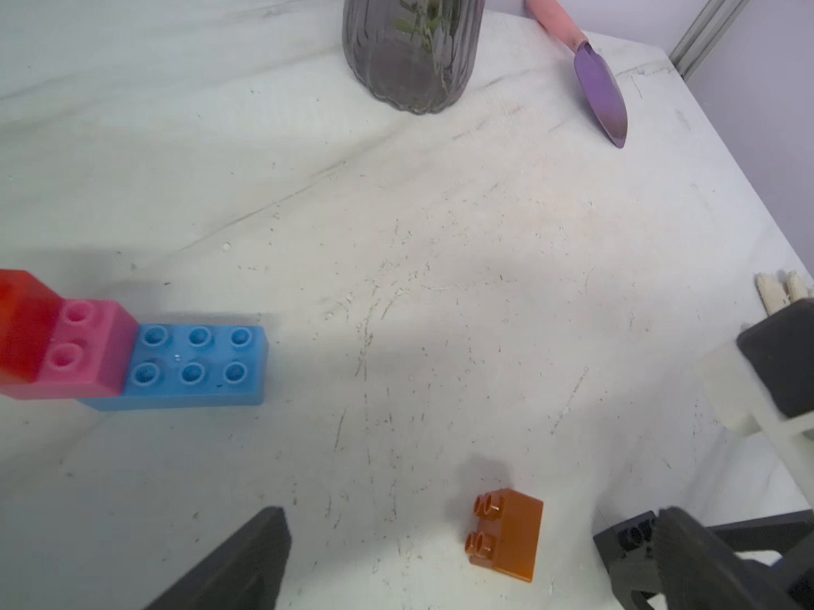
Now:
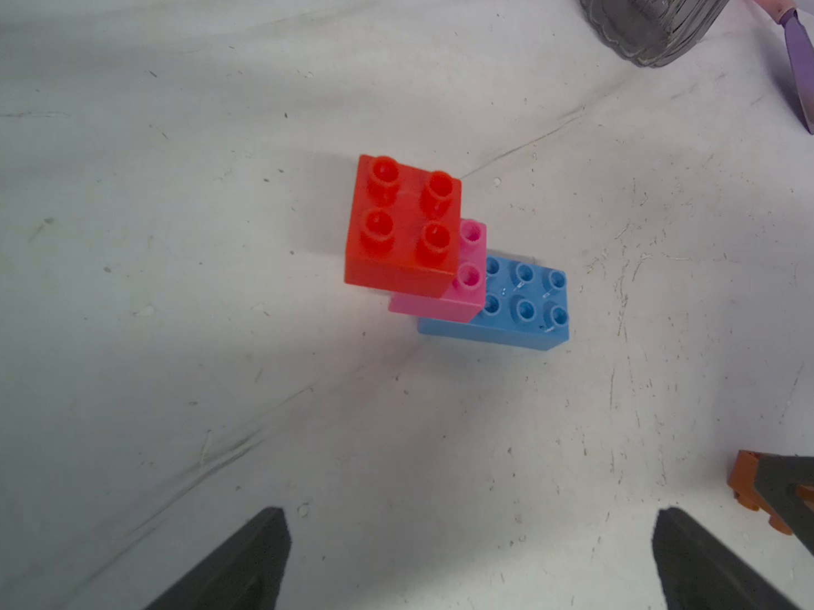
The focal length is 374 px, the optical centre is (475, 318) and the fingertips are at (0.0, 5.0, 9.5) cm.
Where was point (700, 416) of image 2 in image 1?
[449, 442]
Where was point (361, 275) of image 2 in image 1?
out of view
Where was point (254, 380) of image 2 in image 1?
out of view
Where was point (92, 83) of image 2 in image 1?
out of view
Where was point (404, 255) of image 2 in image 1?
out of view
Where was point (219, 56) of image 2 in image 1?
out of view
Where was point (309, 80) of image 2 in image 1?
[6, 183]
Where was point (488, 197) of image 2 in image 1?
[211, 263]
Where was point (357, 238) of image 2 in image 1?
out of view
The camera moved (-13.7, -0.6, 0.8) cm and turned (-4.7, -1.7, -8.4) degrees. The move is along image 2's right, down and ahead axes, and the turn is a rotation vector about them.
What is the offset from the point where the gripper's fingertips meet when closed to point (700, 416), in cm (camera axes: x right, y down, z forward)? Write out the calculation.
In image 1: (449, 442)
Lens distortion: small
Corrected for the turn = (449, 442) rotated by (4.7, 1.7, 8.4) degrees = (445, 404)
Disparity in x = 445 − 700 = -255 px
Pixels from centre = 445 − 475 = -30 px
Depth = (focal length × move right − pixels from centre × move ahead) / disparity = (374 × (-13.7) − (-30) × 0.8) / (-255) = (-5123.8 − (-24)) / (-255) = -5099.8 / (-255) = 20.0 cm
Right of the camera ≈ 12.0 cm
Down from the camera ≈ 4.9 cm
Offset = (right, down, depth) − fingertips = (12.0, 4.9, 20.0) − (0.0, 5.0, 9.5) = (12.0, -0.1, 10.5) cm
Is that point where the fingertips would close? no
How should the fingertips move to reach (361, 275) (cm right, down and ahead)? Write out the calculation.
In image 1: out of view, so can't triangulate
Estimated depth ≈ 11.0 cm
Right of the camera = (x − centre x) × depth / focal length = (361 − 475) × 11.0 / 374 = -3.4 cm
Down from the camera = (y − centre y) × depth / focal length = (275 − 318) × 11.0 / 374 = -1.3 cm
Offset = (right, down, depth) − fingertips = (-3.4, -1.3, 11.0) − (0.0, 5.0, 9.5) = (-3.4, -6.3, 1.5) cm
Is that point where the fingertips would close? no
